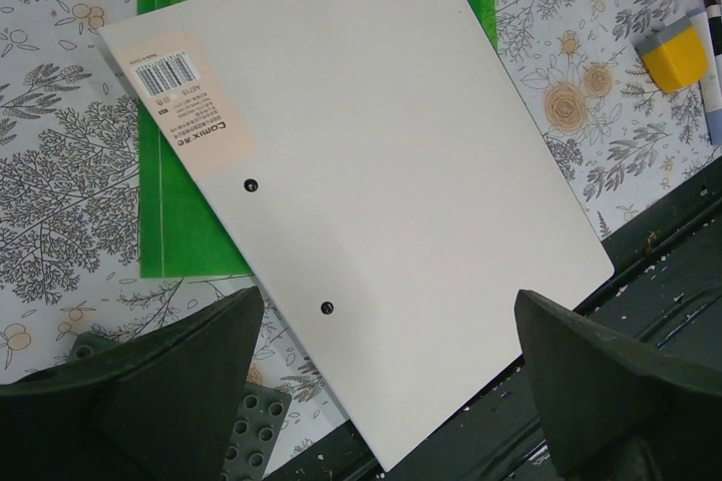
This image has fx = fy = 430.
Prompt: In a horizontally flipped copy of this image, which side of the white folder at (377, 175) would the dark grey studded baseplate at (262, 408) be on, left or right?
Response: right

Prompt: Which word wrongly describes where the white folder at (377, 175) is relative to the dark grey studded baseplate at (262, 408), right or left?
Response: left

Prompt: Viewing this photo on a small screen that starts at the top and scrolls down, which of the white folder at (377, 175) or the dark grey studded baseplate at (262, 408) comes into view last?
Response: the dark grey studded baseplate

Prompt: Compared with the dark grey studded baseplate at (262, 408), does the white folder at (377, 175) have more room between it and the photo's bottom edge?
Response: yes

